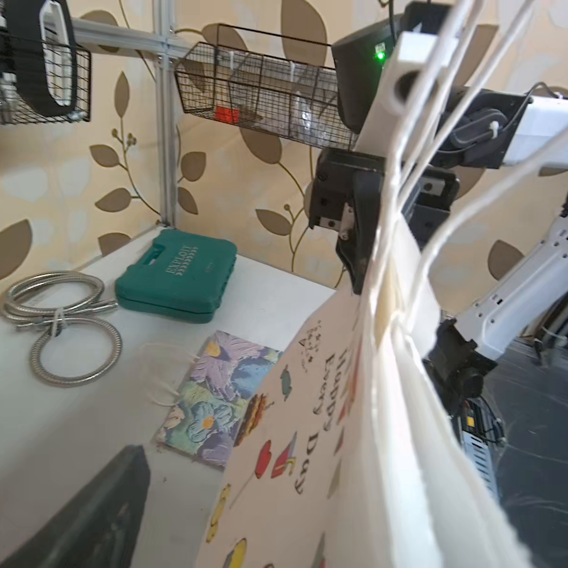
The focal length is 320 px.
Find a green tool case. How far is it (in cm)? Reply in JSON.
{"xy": [173, 282], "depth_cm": 61.2}
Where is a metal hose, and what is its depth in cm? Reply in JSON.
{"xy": [28, 316], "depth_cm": 53.1}
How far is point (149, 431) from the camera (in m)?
0.434
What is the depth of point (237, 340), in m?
0.592
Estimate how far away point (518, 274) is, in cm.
43.0
